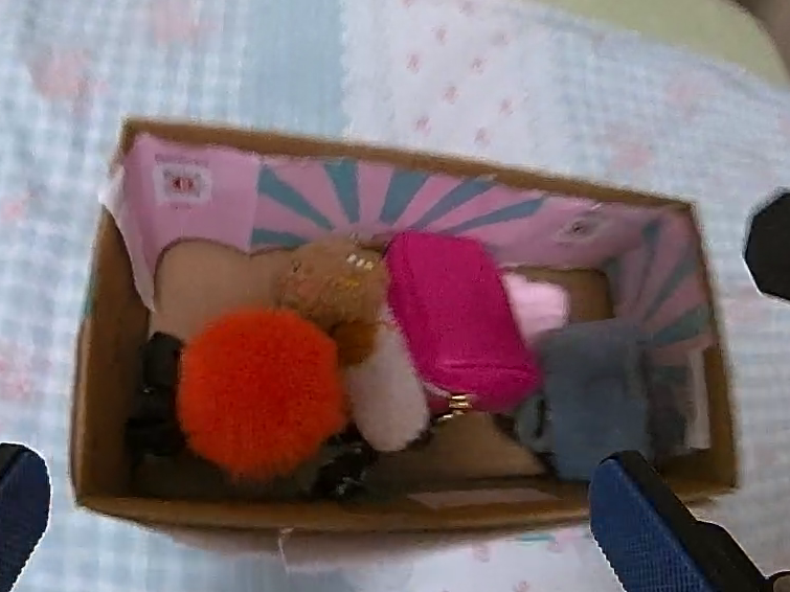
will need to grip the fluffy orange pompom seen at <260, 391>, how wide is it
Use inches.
Roughly 2.8 inches.

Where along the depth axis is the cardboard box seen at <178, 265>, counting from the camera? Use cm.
Roughly 36.3 centimeters.

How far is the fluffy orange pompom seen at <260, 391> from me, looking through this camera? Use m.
Roughly 0.264 meters.

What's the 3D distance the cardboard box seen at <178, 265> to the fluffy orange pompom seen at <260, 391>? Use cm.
Roughly 12.5 centimeters.

